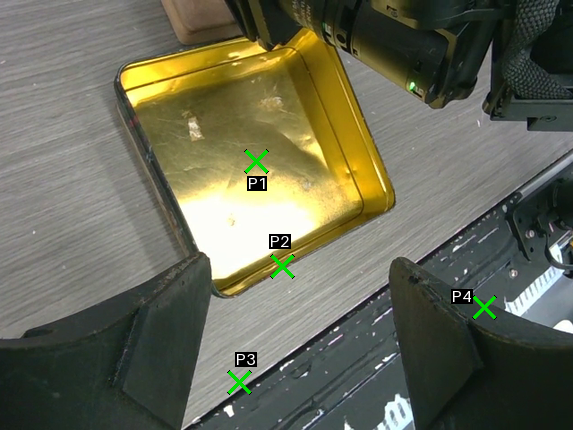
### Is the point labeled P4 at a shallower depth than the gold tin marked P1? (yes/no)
Yes

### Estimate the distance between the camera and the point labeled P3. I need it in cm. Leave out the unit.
31.3

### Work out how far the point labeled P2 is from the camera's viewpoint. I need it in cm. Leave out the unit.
28.2

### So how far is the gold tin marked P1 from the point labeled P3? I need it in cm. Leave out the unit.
18.2

